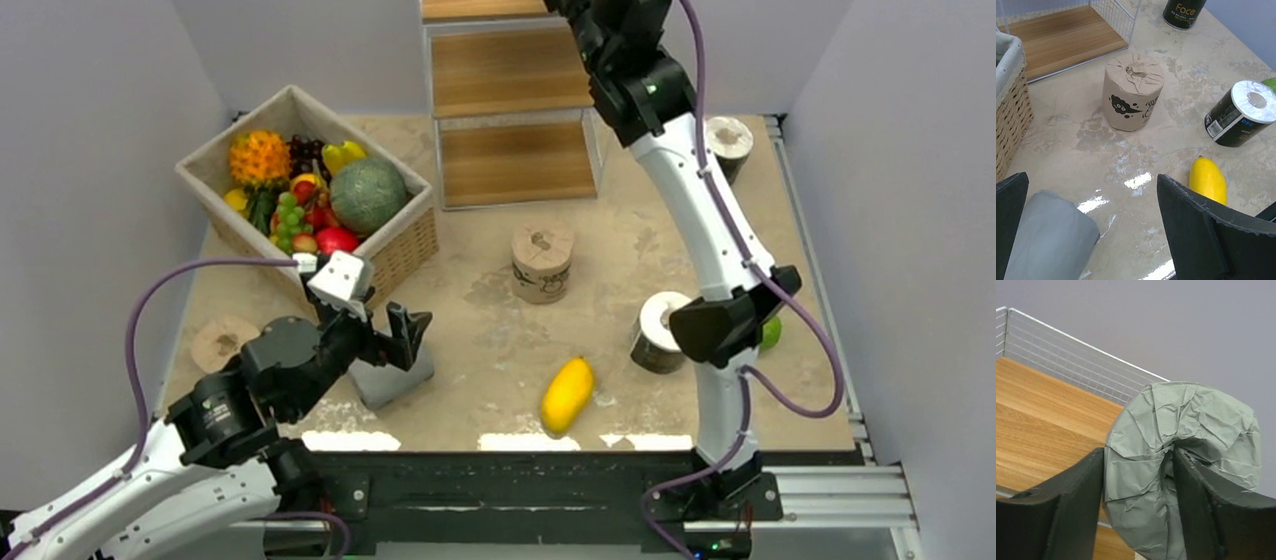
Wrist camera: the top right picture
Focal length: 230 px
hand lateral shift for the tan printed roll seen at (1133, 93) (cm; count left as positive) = -5.8
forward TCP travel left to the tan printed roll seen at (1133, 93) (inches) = 8.9
